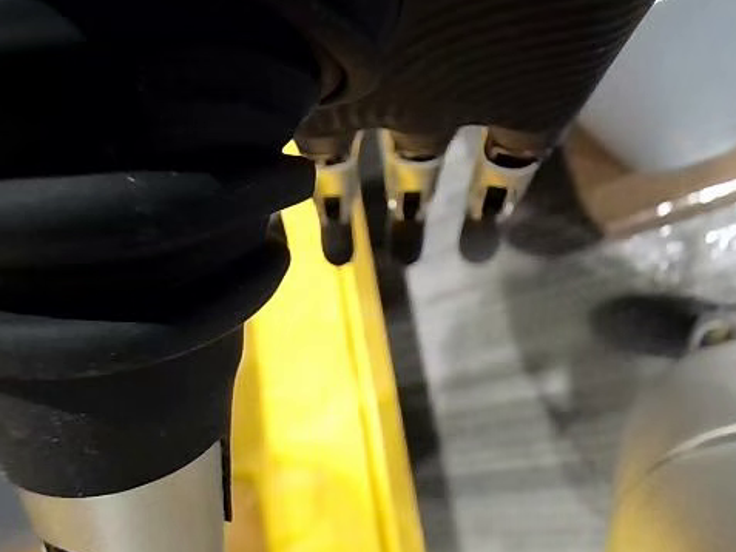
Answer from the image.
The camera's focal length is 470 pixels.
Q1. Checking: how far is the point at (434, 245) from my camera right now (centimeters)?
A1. 62.9 centimeters

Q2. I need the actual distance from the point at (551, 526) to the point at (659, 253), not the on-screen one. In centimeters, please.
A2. 32.7 centimeters

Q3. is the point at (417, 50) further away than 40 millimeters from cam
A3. yes

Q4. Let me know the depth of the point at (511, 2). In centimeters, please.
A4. 6.9 centimeters

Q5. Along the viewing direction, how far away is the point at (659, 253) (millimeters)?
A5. 515 millimeters

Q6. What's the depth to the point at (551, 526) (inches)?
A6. 20.6 inches

